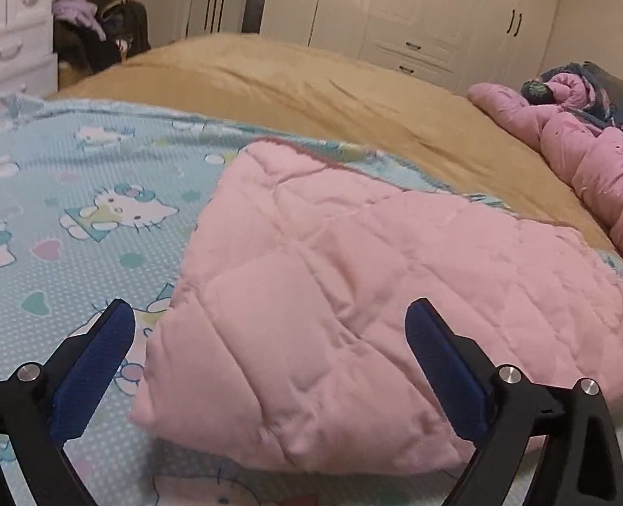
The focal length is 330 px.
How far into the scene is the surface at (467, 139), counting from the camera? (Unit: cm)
88.8 centimeters.

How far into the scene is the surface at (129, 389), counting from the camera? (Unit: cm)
19.2 centimeters.

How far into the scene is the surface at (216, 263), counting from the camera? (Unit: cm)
15.7 centimeters.

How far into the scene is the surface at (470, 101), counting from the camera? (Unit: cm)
149.8 centimeters.

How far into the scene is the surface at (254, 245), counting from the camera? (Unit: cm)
17.8 centimeters.

